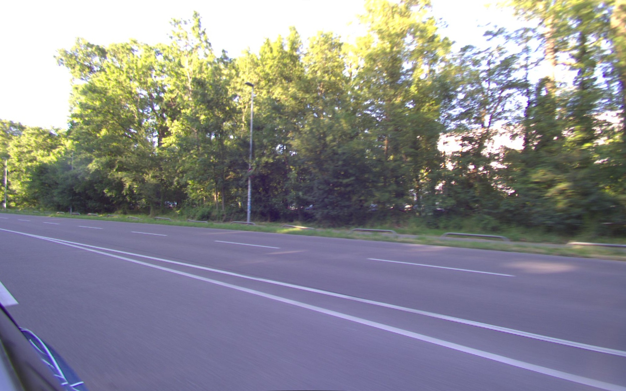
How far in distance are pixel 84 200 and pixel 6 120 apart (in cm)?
5569

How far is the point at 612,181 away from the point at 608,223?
211 centimetres

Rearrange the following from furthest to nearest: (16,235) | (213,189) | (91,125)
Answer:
(91,125) > (213,189) > (16,235)

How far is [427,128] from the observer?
16480 millimetres

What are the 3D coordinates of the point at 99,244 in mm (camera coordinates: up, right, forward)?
(-1644, -7054, 10993)

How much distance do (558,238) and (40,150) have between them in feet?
253

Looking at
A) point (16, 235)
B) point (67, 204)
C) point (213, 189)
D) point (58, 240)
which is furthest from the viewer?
point (67, 204)

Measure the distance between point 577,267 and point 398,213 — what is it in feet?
32.9

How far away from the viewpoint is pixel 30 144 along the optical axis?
5671cm

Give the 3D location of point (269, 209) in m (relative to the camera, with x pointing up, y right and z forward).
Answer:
(-0.95, -2.44, 20.59)

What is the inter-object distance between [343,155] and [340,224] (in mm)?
3960

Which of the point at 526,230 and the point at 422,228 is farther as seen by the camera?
the point at 422,228

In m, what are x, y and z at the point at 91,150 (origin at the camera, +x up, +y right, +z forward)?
(3.87, -19.80, 29.69)

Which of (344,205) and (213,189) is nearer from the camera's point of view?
(344,205)

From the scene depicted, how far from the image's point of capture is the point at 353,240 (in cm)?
1148

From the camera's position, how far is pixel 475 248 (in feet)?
30.7

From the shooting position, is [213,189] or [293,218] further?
[213,189]

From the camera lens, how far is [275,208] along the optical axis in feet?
64.7

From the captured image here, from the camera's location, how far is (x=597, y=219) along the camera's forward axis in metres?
11.1

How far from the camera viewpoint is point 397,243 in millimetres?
10403

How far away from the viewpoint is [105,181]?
30488 millimetres

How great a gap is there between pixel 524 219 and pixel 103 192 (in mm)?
36187

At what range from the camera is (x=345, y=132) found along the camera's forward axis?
16339 mm
